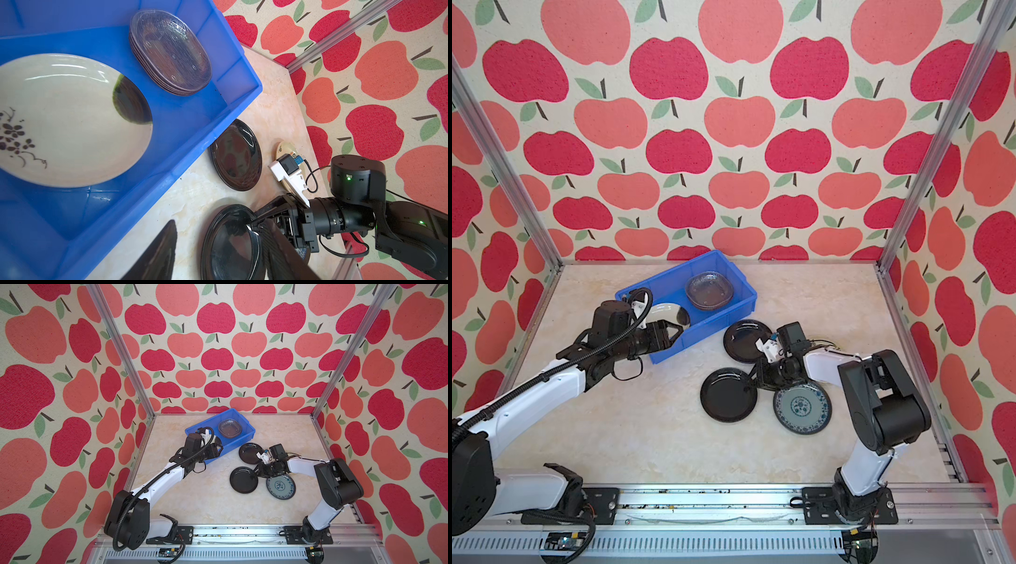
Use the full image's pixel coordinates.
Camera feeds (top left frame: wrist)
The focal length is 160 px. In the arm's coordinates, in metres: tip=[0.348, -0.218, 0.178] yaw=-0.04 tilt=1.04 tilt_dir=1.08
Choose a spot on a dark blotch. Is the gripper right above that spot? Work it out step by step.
Dark blotch: pixel (133, 102)
Going straight down, the gripper lands at: (146, 220)
Offset right in the picture ≈ -0.051 m
Offset up in the picture ≈ 0.145 m
Picture right, in the arm's axes = (cos(yaw), sin(yaw)) = (cos(-0.04), sin(-0.04)) = (0.999, -0.040)
Picture up, in the arm's axes = (-sin(yaw), cos(yaw)) = (0.040, 0.999)
Move = offset right × picture right + offset up × picture up = -0.051 × (0.999, -0.040) + 0.145 × (0.040, 0.999) = (-0.045, 0.147) m
New position = tip + move = (0.348, -0.218) + (-0.045, 0.147) = (0.303, -0.071) m
Distance to move = √((-0.045)² + 0.147²) = 0.154 m
Lined up (within 0.02 m)? 0.154 ≥ 0.02, so no
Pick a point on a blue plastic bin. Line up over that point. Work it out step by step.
Blue plastic bin: pixel (242, 80)
Going straight down, the gripper lands at: (146, 220)
Offset right in the picture ≈ 0.126 m
Offset up in the picture ≈ 0.245 m
Picture right, in the arm's axes = (cos(yaw), sin(yaw)) = (cos(-0.04), sin(-0.04)) = (0.999, -0.040)
Picture up, in the arm's axes = (-sin(yaw), cos(yaw)) = (0.040, 0.999)
Move = offset right × picture right + offset up × picture up = 0.126 × (0.999, -0.040) + 0.245 × (0.040, 0.999) = (0.136, 0.240) m
New position = tip + move = (0.348, -0.218) + (0.136, 0.240) = (0.484, 0.022) m
Distance to move = √(0.136² + 0.240²) = 0.276 m
Lined up before the move (within 0.02 m)? 0.276 ≥ 0.02, so no
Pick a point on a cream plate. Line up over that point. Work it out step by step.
Cream plate: pixel (284, 147)
Going straight down, the gripper lands at: (146, 220)
Offset right in the picture ≈ 0.371 m
Offset up in the picture ≈ 0.179 m
Picture right, in the arm's axes = (cos(yaw), sin(yaw)) = (cos(-0.04), sin(-0.04)) = (0.999, -0.040)
Picture up, in the arm's axes = (-sin(yaw), cos(yaw)) = (0.040, 0.999)
Move = offset right × picture right + offset up × picture up = 0.371 × (0.999, -0.040) + 0.179 × (0.040, 0.999) = (0.378, 0.164) m
New position = tip + move = (0.348, -0.218) + (0.378, 0.164) = (0.726, -0.054) m
Distance to move = √(0.378² + 0.164²) = 0.412 m
Lined up before the move (within 0.02 m)? 0.412 ≥ 0.02, so no
